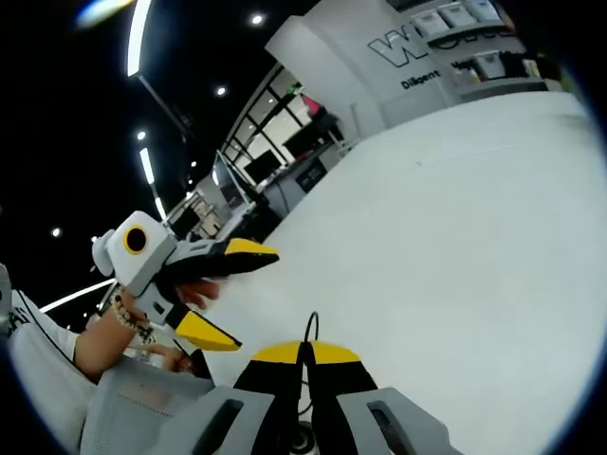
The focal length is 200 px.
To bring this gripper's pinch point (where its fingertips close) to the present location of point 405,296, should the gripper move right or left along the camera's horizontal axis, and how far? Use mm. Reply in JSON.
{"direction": "right", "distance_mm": 102}

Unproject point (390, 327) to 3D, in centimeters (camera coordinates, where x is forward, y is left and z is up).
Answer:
(17.3, -8.4, -8.6)

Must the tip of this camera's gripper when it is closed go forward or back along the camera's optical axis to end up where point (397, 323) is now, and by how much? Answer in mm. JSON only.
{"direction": "forward", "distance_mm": 46}

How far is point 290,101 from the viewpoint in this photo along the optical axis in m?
2.798

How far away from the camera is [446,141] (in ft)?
1.245

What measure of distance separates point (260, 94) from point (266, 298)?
12.631 ft

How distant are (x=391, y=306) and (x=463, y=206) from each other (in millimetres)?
176

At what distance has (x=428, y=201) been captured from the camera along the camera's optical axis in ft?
0.906

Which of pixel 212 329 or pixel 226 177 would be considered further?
pixel 226 177

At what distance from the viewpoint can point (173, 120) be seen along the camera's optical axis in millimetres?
396

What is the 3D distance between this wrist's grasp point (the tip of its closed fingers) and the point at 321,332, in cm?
11.4

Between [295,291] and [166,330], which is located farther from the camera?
[295,291]

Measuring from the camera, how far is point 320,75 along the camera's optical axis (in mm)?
1675

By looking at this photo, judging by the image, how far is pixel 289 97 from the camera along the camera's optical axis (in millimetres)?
2726

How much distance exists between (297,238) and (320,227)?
74mm

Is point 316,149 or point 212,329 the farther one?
point 316,149

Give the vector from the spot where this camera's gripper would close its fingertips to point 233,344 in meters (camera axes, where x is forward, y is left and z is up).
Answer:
(0.005, 0.059, -0.017)

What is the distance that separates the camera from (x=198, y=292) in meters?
0.210

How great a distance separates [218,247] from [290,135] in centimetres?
376.0

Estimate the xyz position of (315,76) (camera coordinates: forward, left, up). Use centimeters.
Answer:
(172.1, -10.7, 188.9)

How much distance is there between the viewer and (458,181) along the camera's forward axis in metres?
0.253

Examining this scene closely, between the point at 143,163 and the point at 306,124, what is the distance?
8.369 feet

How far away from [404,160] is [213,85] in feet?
10.581

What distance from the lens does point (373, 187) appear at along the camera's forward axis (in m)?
0.450

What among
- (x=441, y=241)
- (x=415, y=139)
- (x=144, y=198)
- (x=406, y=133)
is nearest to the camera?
(x=441, y=241)

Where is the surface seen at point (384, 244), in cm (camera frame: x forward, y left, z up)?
(27.6, -11.4, -0.4)

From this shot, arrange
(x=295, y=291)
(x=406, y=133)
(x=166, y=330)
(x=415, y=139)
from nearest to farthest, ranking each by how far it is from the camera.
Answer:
1. (x=166, y=330)
2. (x=295, y=291)
3. (x=415, y=139)
4. (x=406, y=133)
